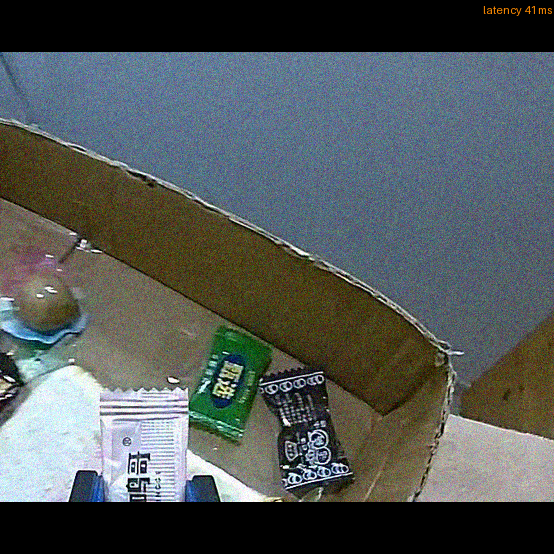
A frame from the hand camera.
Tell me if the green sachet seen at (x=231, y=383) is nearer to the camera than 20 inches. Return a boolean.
true

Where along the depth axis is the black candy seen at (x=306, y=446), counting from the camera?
The depth is 7.6 inches.

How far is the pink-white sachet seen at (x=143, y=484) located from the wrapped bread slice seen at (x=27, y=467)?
2.6 inches or so.

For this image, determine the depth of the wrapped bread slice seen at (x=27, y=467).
Close to 5.9 inches.

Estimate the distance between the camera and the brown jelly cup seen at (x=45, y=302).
The brown jelly cup seen at (x=45, y=302) sits about 7.9 inches away.

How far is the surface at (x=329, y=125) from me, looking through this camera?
23.1 inches, roughly.

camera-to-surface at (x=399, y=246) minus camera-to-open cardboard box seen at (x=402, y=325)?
Roughly 21.5 inches.

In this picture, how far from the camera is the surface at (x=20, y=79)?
The surface at (x=20, y=79) sits about 23.1 inches away.

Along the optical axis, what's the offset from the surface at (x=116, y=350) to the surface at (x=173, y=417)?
Approximately -3.7 inches.

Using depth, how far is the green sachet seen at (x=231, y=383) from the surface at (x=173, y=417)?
Estimated: 3.4 inches.

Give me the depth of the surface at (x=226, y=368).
Estimated at 8.2 inches.

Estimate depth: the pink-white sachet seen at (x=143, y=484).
That's 4.4 inches.

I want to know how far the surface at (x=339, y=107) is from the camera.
Maybe 22.2 inches.

